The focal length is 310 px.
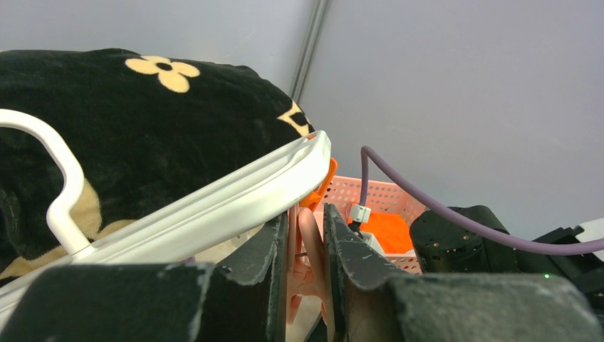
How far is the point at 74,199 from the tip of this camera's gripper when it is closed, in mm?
170

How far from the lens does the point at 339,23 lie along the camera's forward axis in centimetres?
79.2

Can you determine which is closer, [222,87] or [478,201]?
[222,87]

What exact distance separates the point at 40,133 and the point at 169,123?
0.167 metres

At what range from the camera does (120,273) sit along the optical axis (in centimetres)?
3.3

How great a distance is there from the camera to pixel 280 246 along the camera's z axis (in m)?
0.107

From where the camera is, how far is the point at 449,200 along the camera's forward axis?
2.245 feet

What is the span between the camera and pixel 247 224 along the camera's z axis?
11.9 centimetres

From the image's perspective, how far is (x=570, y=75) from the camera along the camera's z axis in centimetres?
51.5

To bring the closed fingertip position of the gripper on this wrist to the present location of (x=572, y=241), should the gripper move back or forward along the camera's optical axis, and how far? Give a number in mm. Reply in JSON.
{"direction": "forward", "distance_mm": 100}

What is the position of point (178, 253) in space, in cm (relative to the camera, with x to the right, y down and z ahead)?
(-5.3, 3.4, 12.6)

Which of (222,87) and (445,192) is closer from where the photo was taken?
(222,87)

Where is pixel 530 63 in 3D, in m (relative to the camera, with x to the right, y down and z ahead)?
(0.403, -0.193, 0.548)

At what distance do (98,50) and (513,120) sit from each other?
695 mm

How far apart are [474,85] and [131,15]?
0.654 m

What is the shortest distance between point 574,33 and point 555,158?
0.210 metres

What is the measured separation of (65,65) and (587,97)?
2.475 ft

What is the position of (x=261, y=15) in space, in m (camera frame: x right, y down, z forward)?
(-0.105, -0.362, 0.713)

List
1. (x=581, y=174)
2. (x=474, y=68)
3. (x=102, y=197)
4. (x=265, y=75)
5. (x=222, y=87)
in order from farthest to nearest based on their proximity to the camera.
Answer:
(x=265, y=75), (x=474, y=68), (x=581, y=174), (x=222, y=87), (x=102, y=197)

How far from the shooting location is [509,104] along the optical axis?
0.580 meters

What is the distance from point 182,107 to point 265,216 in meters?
0.330

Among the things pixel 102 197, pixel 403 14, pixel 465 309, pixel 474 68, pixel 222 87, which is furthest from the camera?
pixel 403 14

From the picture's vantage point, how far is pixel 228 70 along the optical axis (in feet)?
1.782

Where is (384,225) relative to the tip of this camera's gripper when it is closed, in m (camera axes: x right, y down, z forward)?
(0.150, 0.086, 0.444)

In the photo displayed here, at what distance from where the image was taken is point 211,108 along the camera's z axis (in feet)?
1.418

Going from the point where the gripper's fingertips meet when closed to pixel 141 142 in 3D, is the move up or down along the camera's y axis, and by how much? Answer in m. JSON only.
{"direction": "up", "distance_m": 0.051}

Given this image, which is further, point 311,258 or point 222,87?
point 222,87
